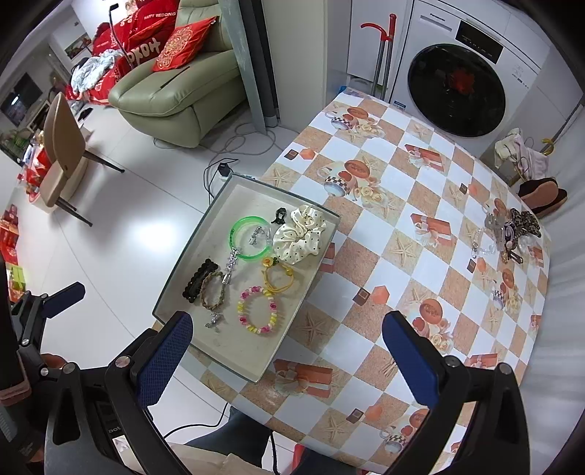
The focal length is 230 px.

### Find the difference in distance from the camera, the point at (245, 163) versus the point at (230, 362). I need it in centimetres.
79.1 cm

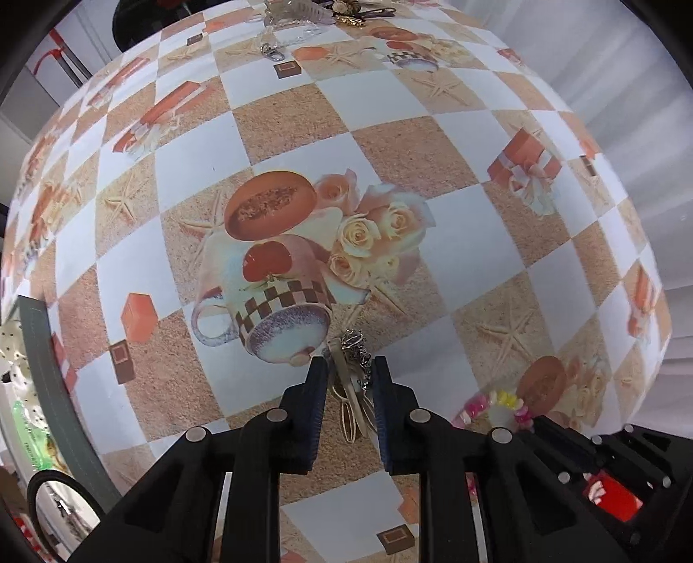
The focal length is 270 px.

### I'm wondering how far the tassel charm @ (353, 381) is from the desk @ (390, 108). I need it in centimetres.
17.9 cm

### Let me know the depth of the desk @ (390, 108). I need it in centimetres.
15.4 cm

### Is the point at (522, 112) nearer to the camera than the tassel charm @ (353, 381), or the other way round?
the tassel charm @ (353, 381)

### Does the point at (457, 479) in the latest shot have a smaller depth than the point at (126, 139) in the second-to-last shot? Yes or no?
yes

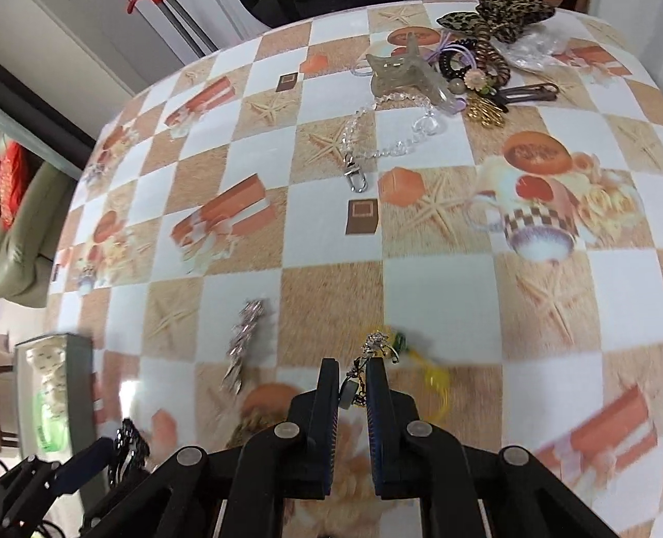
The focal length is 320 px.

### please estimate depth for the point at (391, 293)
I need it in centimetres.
17.9 cm

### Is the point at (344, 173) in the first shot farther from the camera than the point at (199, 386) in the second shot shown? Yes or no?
yes

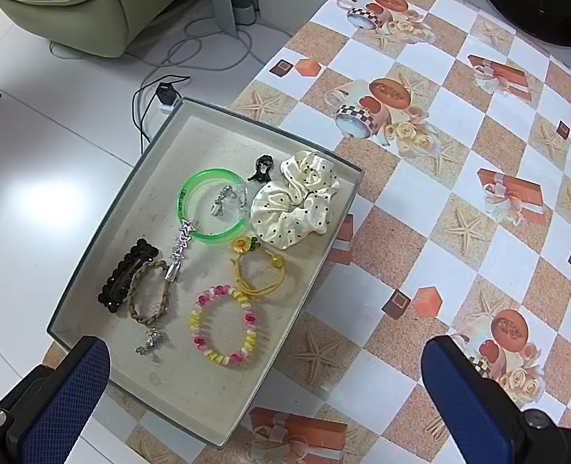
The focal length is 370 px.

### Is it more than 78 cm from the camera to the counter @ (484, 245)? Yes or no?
no

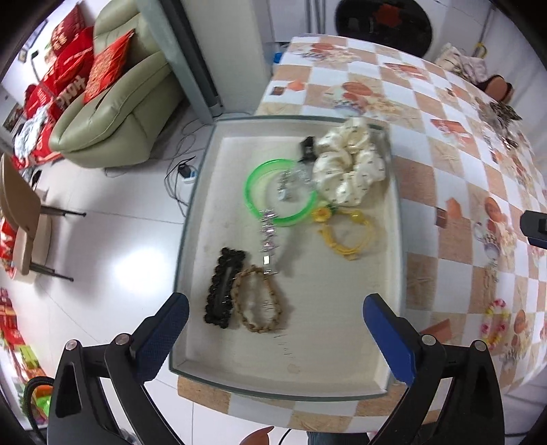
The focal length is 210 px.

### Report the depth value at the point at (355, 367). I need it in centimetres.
16.9 cm

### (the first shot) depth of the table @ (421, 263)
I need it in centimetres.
34.5 cm

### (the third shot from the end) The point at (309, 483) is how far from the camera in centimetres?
6.4 cm

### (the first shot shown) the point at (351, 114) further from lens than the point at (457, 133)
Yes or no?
no

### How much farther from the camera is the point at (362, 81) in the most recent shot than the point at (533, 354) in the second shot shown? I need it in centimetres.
14.1 cm

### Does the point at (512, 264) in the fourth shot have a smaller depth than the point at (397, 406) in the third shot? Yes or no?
no

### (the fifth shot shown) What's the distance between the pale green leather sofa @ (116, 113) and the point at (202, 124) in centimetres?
57.5 cm

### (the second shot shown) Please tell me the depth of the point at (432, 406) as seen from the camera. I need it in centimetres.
12.9 cm

